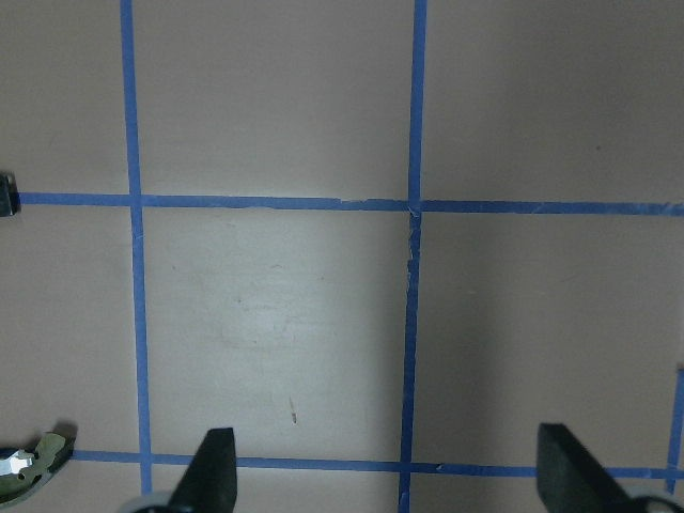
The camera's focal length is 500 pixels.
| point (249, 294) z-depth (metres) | 0.439 |
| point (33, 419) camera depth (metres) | 0.462 |
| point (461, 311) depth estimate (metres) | 0.435 |
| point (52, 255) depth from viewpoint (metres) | 0.439 |
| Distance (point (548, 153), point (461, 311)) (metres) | 0.152 |
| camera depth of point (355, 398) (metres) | 0.450 |
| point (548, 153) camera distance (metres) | 0.413 |
